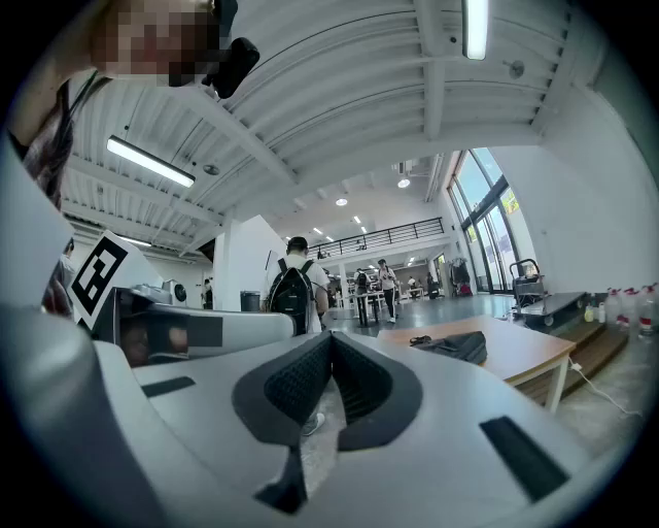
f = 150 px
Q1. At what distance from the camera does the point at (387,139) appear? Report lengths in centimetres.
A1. That's 165.1 cm.

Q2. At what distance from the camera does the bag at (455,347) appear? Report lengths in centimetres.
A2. That's 64.3 cm.

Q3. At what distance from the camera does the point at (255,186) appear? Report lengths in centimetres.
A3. That's 222.6 cm.

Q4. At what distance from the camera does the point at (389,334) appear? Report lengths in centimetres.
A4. That's 126.0 cm.

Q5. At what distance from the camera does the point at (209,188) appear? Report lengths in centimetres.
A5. That's 203.0 cm.

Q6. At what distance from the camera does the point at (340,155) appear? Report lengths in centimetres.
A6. That's 187.9 cm.

